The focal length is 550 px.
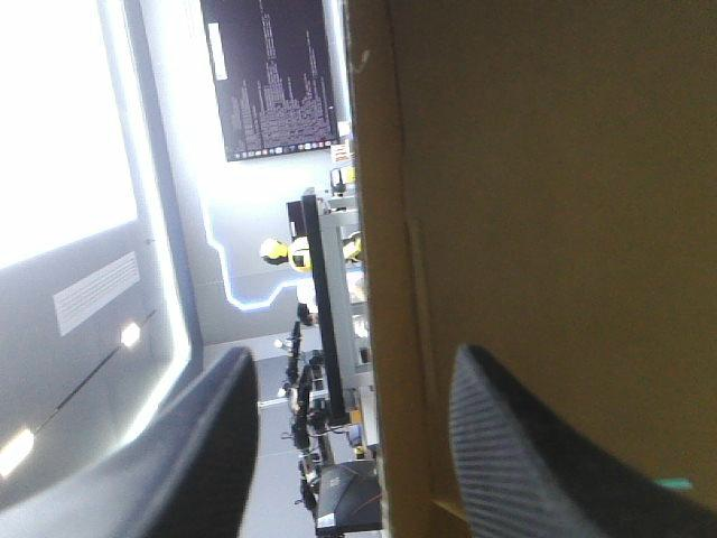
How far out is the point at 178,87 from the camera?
4.537 metres

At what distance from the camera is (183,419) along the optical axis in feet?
0.281

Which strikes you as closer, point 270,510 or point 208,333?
point 270,510

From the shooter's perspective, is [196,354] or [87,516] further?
[196,354]

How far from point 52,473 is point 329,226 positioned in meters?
2.295

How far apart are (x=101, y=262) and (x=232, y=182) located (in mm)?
1357

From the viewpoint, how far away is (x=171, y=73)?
4.527m

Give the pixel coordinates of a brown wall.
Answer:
(561, 168)

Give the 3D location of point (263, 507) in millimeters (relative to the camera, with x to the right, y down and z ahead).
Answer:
(-566, 1666, 3498)

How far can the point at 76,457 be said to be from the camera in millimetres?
3086

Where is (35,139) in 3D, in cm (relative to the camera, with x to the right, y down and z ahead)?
(-176.9, -56.6, 310.6)

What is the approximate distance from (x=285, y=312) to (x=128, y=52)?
2.403 m

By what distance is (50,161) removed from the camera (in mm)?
3221

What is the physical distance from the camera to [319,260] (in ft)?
5.221

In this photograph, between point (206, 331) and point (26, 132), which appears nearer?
point (26, 132)

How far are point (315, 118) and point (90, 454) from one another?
2.879 meters

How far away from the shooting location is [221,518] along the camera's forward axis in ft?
0.303

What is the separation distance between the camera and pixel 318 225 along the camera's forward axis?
159.0 cm
